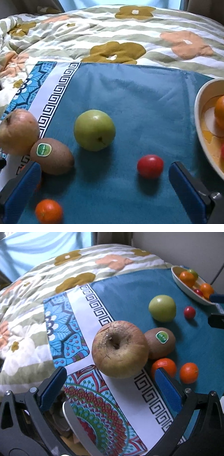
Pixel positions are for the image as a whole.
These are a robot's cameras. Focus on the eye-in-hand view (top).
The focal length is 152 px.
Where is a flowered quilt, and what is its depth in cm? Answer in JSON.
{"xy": [116, 33], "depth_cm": 72.8}
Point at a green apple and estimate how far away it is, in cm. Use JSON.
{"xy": [94, 130], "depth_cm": 18.1}
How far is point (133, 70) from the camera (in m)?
0.290
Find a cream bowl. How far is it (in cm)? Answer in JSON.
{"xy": [200, 109], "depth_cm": 19.9}
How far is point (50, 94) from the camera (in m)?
0.286
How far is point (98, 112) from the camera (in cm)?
19.2
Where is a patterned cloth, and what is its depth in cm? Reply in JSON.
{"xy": [128, 99], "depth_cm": 25.2}
